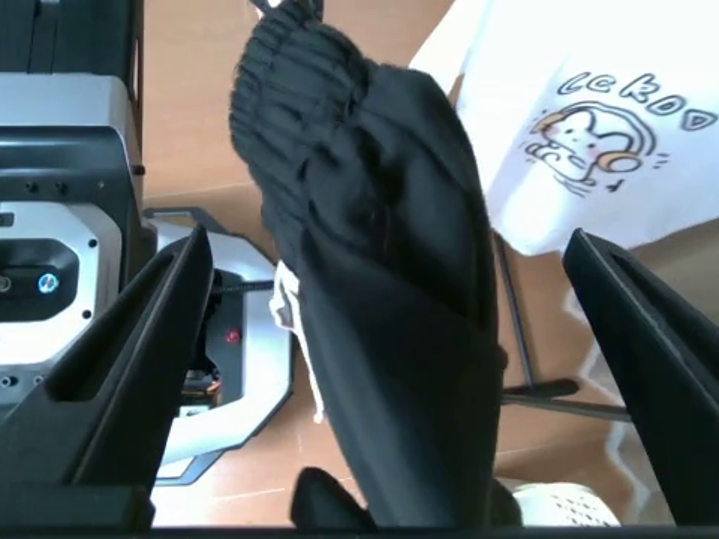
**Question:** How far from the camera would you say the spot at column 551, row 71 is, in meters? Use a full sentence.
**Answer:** From the viewpoint of this photo, the spot at column 551, row 71 is 0.486 meters away.

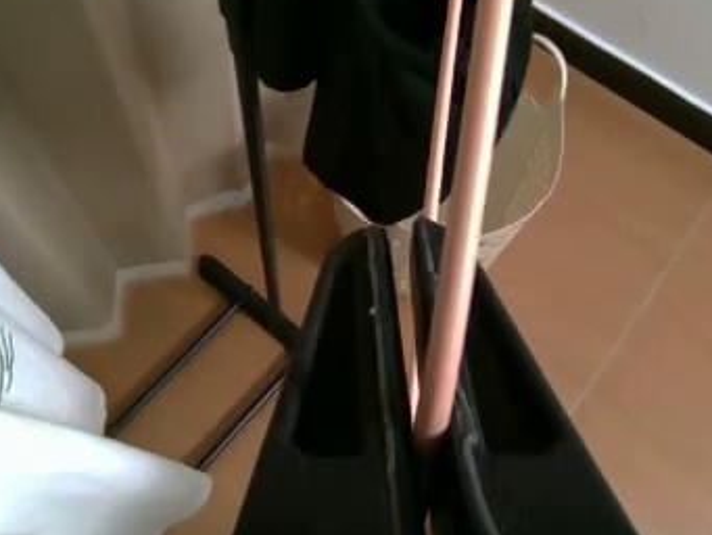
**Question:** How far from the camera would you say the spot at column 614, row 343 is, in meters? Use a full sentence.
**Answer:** From the viewpoint of this photo, the spot at column 614, row 343 is 1.371 meters away.

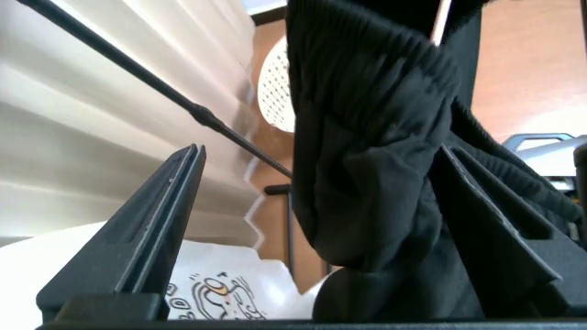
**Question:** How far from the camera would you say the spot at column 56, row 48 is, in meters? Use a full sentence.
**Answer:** From the viewpoint of this photo, the spot at column 56, row 48 is 0.586 meters away.

